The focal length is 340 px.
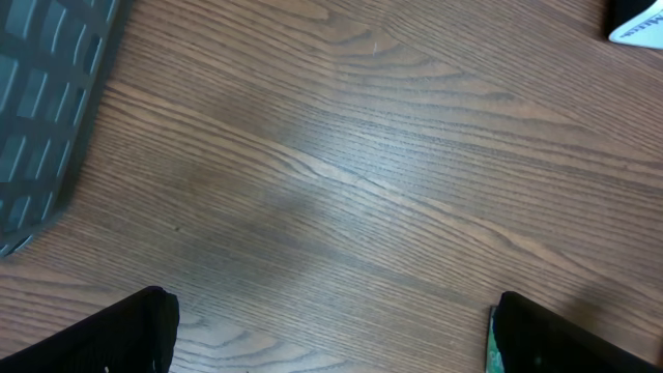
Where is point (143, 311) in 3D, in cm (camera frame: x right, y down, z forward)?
(-4.7, 3.1, 8.3)

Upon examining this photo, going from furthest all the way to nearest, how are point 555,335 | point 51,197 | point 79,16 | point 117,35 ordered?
point 117,35, point 51,197, point 79,16, point 555,335

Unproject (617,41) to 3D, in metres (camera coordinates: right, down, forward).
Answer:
(0.273, -0.140, 0.320)

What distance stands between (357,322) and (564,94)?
0.29 m

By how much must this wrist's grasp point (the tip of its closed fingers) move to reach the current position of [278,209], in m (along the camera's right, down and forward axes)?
(-0.046, -0.015, 0.194)

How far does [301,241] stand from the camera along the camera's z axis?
0.962ft

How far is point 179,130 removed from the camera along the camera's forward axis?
27.5 cm

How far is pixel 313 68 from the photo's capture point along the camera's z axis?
287 millimetres

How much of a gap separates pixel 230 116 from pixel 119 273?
0.16m

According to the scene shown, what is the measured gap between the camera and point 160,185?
0.903ft

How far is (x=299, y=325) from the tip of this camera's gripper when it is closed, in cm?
22.2

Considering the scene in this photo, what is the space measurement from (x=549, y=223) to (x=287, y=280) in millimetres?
256

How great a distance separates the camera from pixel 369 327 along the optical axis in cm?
30.6

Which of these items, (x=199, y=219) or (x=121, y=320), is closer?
(x=121, y=320)

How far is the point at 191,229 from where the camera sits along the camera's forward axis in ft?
0.92

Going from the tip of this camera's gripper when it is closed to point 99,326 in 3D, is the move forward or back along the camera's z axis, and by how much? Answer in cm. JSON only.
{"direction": "back", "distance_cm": 2.6}

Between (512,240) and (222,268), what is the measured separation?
268 millimetres

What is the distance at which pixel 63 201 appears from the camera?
254 mm

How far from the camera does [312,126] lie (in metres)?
0.29

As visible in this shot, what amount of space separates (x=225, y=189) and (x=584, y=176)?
0.34 meters

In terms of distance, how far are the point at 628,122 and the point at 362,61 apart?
27.4 cm

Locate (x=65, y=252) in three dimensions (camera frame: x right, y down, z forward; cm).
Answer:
(-21.6, 5.2, 26.8)

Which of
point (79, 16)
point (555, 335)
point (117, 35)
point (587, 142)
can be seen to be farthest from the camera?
point (587, 142)

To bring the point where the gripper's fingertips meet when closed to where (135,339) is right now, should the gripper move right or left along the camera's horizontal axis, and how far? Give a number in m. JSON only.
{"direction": "left", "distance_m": 0.047}

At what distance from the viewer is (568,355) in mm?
67

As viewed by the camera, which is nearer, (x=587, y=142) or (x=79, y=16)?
(x=79, y=16)

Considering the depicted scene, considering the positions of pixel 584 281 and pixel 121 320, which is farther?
pixel 584 281
